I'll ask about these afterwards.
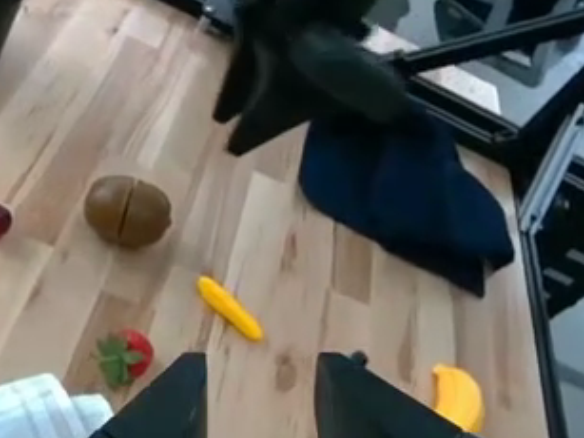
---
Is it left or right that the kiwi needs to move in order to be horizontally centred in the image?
Right
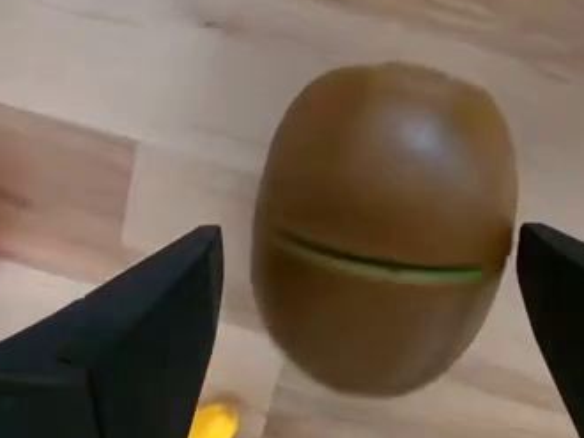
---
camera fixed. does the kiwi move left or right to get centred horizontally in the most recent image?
Left
